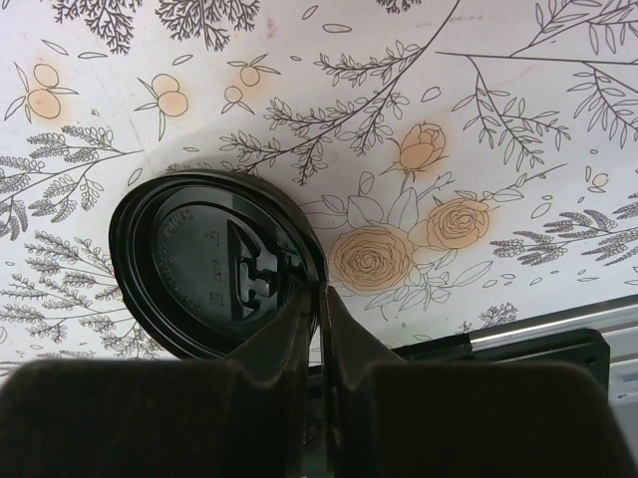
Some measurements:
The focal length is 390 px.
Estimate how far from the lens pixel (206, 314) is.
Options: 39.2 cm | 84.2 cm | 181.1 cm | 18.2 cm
18.2 cm
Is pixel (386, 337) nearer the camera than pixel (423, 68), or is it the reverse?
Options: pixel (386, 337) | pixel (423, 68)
pixel (386, 337)
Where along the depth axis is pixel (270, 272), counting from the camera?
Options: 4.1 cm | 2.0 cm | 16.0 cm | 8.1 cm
16.0 cm
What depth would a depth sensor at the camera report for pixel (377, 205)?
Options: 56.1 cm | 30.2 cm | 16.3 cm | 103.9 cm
16.3 cm
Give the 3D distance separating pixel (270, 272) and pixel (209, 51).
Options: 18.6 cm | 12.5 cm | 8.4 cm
8.4 cm
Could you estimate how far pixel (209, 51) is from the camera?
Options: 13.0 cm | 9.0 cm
13.0 cm
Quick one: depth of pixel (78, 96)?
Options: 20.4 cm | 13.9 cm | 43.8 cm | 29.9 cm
13.9 cm
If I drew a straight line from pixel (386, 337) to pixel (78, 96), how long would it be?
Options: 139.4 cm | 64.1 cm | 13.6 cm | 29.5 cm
13.6 cm
